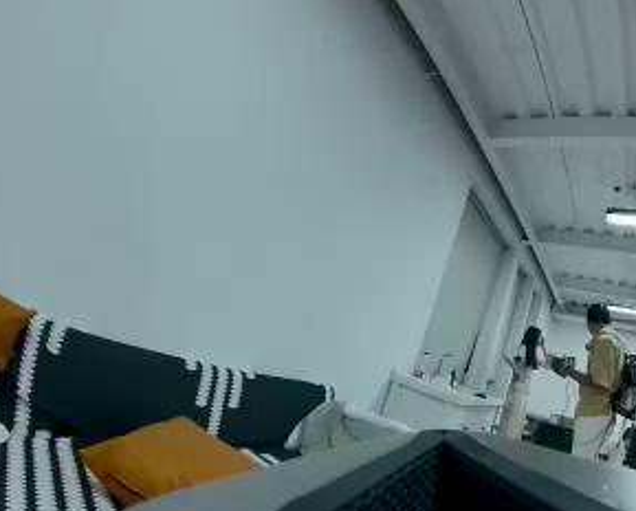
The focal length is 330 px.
The depth at the point at (401, 368) is 2.17m.
Between the point at (342, 390) and the point at (179, 210), the one closer to the camera is the point at (179, 210).
Of the point at (478, 82) and the point at (445, 327), nearest the camera position is the point at (478, 82).
Seen from the camera, the point at (456, 82) lies at a depth of 1.96m.
The point at (410, 49) appears at a camera distance of 1.93m.
